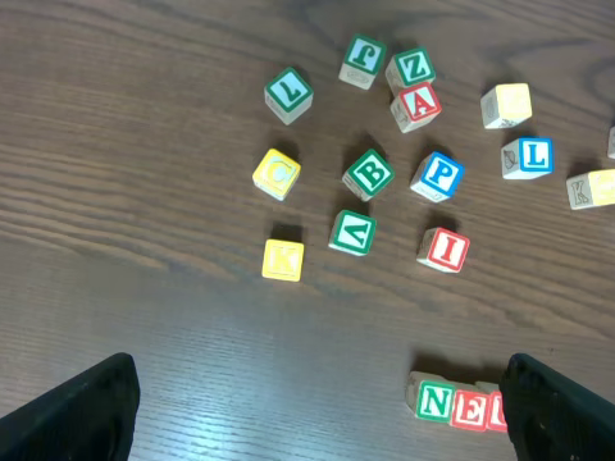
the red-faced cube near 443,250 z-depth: 34.4 cm
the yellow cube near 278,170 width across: 3.2 cm
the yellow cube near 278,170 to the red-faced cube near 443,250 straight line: 15.0 cm
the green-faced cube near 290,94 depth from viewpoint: 34.3 cm
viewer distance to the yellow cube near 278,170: 33.7 cm
